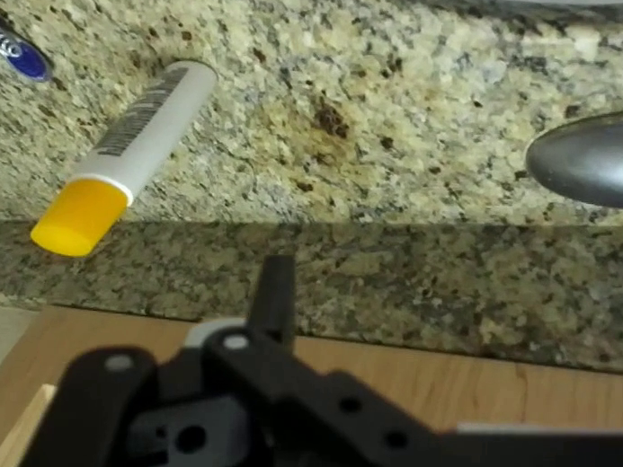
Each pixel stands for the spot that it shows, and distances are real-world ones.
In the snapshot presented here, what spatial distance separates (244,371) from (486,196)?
241 millimetres

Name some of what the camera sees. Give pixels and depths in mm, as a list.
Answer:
- yellow-capped white tube (145, 136): 303 mm

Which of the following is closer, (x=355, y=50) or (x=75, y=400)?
(x=75, y=400)

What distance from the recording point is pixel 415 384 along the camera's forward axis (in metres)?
0.296

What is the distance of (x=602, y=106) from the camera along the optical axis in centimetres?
25.8

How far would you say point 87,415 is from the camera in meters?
0.098

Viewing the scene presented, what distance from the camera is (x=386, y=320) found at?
12.95 inches

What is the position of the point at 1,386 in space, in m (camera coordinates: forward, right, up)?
(0.428, -0.191, -0.095)

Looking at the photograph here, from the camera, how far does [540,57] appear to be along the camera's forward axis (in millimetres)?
253

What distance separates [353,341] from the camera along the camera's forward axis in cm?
33.2

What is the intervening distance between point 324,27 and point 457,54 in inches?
2.37

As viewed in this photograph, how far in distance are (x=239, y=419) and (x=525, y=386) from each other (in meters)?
0.192

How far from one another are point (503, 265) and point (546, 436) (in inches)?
9.14

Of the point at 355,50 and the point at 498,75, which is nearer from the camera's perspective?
the point at 498,75

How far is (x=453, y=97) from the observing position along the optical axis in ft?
0.937

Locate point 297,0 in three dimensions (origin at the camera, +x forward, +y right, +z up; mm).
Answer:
(282, -6, 101)

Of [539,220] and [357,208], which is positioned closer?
[539,220]

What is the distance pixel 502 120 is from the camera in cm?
28.5
